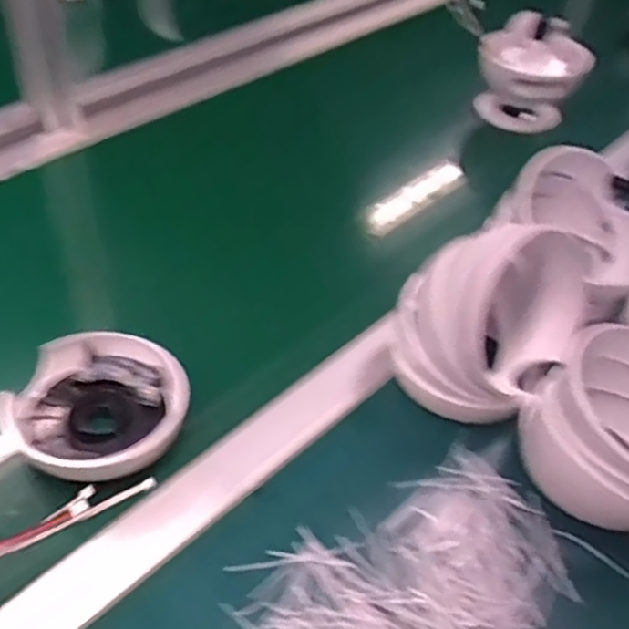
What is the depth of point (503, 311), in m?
0.441
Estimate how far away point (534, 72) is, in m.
0.749
